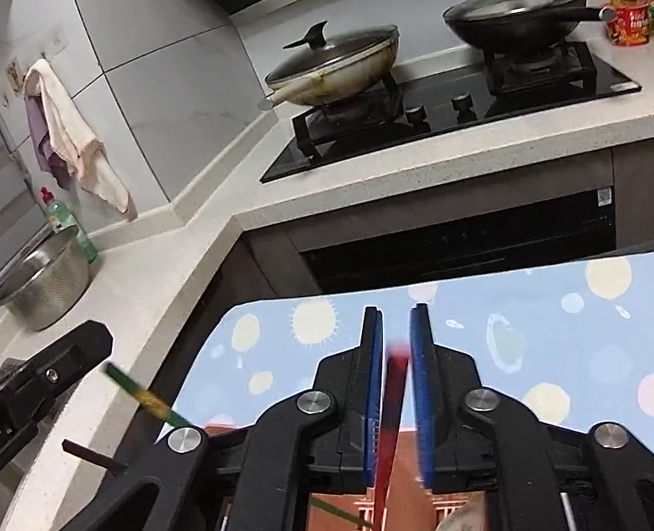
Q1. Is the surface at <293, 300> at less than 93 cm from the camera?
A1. yes

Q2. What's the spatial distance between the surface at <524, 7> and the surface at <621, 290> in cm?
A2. 55.4

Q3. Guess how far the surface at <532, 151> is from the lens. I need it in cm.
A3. 56.0

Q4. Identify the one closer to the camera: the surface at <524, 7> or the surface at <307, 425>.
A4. surface at <307, 425>

